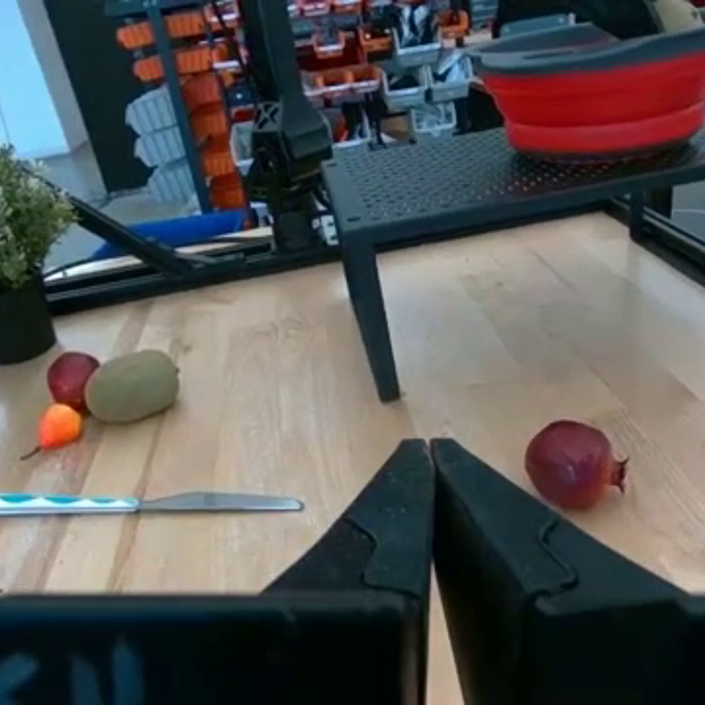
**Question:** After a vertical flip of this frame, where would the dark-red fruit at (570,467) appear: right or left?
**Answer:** right

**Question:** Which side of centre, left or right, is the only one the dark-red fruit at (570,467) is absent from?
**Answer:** left

